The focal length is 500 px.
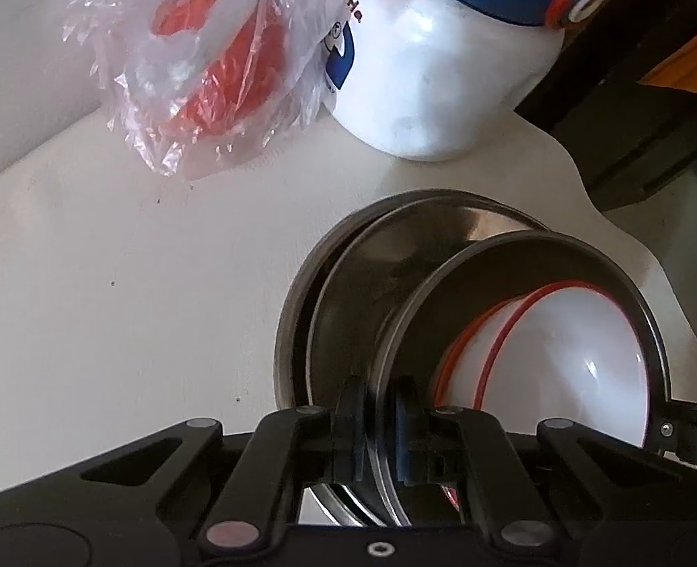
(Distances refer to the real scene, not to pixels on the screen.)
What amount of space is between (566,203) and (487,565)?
26.6 cm

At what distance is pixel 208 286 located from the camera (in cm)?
20.4

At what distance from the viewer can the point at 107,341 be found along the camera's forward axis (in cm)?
18.3

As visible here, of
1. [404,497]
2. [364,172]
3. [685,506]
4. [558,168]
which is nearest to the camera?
[685,506]

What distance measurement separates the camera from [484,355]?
0.135 meters

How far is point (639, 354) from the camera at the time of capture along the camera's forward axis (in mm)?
161

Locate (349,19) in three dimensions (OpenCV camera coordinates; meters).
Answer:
(-0.001, -0.110, 0.189)

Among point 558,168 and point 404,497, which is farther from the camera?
point 558,168

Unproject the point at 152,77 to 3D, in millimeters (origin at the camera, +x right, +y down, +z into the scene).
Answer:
(-78, -79, 173)

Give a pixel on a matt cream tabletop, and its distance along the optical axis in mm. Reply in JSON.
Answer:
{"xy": [73, 310], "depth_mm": 182}

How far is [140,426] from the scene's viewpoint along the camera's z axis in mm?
177

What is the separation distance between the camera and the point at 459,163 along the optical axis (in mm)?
263

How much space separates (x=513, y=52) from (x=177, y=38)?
13.3cm

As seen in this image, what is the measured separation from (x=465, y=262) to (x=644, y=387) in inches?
3.39

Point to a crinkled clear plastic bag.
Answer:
(214,7)

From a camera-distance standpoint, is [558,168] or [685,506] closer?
[685,506]

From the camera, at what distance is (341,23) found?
7.60 inches

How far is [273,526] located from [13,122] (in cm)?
20.3

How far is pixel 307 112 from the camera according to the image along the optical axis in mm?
218
